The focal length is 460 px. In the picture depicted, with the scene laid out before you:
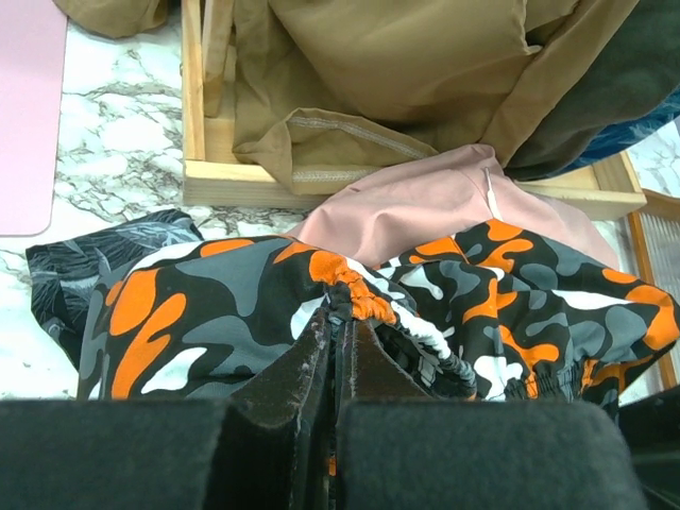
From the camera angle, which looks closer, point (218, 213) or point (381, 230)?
point (381, 230)

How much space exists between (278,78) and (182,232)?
190mm

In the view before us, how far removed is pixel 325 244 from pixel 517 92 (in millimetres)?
178

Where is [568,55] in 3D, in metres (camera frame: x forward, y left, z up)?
(0.273, -0.140, 0.122)

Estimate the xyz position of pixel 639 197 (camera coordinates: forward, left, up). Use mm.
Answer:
(580, -393, 76)

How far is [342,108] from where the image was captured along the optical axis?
1.392 ft

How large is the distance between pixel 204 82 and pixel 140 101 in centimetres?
7.9

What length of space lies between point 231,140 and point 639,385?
542mm

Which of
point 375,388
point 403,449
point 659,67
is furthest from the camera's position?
point 659,67

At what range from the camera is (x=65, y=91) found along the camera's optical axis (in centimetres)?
43.1

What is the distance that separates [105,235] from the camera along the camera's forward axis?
380 millimetres

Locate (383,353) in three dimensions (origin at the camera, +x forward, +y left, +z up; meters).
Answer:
(0.102, -0.010, -0.022)

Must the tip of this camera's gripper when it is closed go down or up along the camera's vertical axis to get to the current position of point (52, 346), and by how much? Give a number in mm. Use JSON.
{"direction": "down", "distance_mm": 49}

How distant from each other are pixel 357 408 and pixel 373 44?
329mm

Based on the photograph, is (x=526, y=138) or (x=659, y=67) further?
(x=526, y=138)

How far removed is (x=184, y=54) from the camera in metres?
0.428

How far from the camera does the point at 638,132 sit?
387 millimetres

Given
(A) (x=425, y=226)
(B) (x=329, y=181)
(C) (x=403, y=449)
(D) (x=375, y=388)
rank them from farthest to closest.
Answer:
(B) (x=329, y=181), (A) (x=425, y=226), (D) (x=375, y=388), (C) (x=403, y=449)

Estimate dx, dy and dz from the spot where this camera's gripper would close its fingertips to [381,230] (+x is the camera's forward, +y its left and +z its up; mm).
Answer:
(200, -31, 39)

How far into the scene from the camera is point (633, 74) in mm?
279

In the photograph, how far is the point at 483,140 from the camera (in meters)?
0.395

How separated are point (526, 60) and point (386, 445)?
1.025 feet

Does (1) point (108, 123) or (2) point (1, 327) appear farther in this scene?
(1) point (108, 123)

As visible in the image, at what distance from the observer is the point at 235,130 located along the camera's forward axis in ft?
1.498

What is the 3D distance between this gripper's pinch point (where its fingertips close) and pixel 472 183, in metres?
0.253

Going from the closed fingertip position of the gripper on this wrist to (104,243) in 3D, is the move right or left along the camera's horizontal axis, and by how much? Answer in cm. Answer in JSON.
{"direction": "left", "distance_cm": 18.9}

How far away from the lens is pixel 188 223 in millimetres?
385
